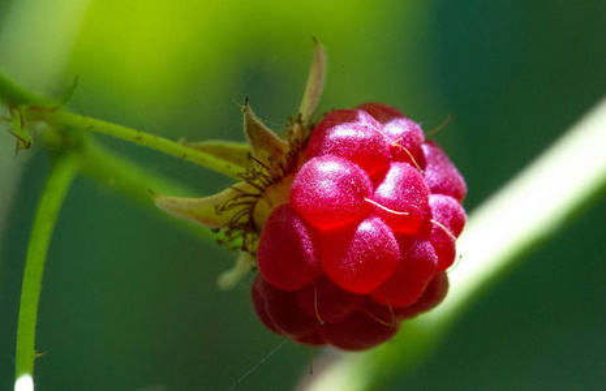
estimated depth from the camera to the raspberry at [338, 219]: 7 cm
